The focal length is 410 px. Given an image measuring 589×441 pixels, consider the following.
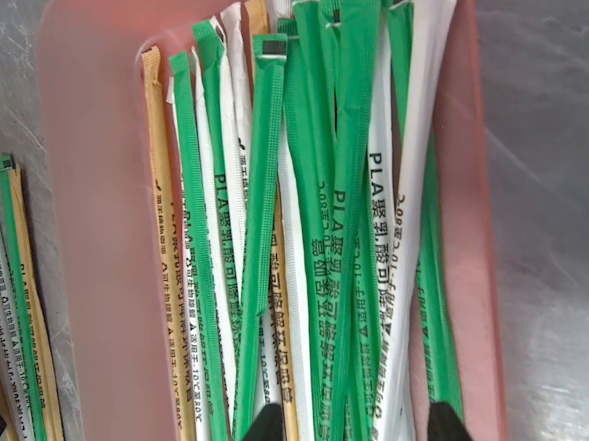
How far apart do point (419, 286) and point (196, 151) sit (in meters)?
0.113

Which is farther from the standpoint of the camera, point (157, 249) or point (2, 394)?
point (2, 394)

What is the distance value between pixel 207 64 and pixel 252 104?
29 millimetres

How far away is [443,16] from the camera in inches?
4.81

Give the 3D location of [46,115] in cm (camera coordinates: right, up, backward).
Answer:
(-10.7, 4.4, -19.8)

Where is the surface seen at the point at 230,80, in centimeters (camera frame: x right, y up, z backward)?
(-2.5, 5.5, -17.6)

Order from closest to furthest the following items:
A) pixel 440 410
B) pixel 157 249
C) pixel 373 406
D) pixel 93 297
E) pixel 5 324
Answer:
pixel 440 410 < pixel 373 406 < pixel 93 297 < pixel 157 249 < pixel 5 324

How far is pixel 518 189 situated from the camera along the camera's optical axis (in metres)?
0.125

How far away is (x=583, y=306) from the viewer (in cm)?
11.9

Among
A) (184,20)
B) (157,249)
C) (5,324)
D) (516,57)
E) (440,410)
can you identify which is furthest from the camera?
(5,324)

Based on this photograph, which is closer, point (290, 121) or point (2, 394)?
point (290, 121)

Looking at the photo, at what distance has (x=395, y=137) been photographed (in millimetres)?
142

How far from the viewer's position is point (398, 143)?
141mm

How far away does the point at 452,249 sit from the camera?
139 mm

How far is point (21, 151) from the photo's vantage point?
0.987 feet

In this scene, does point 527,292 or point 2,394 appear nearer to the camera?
point 527,292

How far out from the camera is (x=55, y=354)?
1.008 feet

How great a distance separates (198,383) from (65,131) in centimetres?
12.6

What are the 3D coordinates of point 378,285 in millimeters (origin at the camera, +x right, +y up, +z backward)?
(32, -22, -152)

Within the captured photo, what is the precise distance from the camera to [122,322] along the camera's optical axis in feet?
0.731

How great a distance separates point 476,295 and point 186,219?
0.137 m

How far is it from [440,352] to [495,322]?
0.071 feet

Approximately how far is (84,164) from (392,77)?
151 millimetres
